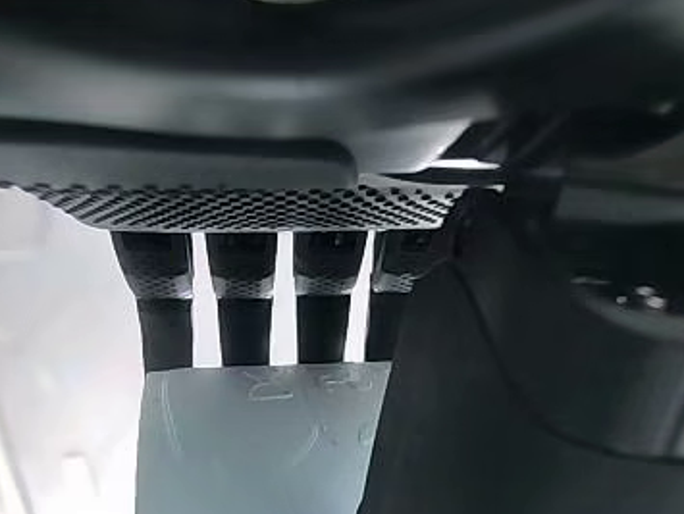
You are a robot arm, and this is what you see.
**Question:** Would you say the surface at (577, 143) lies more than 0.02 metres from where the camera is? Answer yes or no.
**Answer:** yes

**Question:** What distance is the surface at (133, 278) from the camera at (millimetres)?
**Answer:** 134 millimetres

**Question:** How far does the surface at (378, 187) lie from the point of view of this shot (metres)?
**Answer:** 0.080 metres

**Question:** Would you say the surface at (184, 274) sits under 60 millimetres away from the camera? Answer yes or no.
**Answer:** no

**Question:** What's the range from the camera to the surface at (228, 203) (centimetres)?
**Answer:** 8.5 centimetres

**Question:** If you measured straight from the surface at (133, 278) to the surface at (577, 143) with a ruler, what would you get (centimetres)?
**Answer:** 10.5 centimetres

